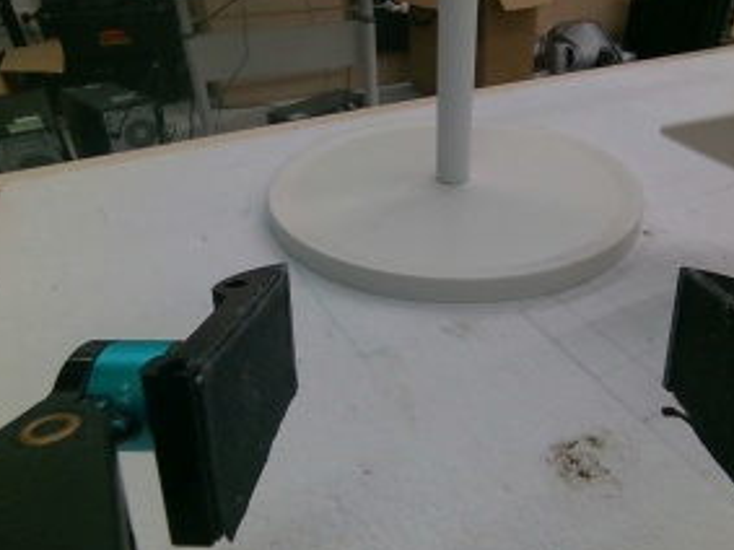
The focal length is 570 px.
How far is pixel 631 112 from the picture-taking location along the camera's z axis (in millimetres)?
436

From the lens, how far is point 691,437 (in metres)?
0.175

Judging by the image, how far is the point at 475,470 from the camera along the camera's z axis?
6.81 inches

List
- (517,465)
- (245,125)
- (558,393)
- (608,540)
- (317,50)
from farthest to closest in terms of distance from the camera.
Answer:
(245,125) > (317,50) > (558,393) > (517,465) > (608,540)

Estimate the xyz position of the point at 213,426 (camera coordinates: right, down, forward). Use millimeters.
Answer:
(-19, 19, 71)

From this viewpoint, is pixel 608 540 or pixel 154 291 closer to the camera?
pixel 608 540

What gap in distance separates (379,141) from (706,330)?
1.012 ft

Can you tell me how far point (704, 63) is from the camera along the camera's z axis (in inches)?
21.61

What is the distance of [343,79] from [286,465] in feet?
7.935

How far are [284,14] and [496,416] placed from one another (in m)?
2.241

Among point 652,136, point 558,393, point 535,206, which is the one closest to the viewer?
point 558,393

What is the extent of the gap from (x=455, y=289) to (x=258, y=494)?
4.53 inches

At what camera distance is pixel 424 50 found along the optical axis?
8.105ft

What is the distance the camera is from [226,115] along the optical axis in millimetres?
2400

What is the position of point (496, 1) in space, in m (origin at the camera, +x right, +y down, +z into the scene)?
(0.483, -1.015, 2.042)

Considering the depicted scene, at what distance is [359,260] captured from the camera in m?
0.257

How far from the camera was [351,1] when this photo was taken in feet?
7.068

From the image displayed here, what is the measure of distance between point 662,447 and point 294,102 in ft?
8.031

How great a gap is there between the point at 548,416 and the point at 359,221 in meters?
0.142

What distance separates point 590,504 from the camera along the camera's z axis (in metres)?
0.160

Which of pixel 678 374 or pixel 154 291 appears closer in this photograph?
pixel 678 374

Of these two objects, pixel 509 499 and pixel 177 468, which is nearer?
pixel 177 468

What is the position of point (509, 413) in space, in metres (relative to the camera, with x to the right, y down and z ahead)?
(0.050, 0.048, 0.190)
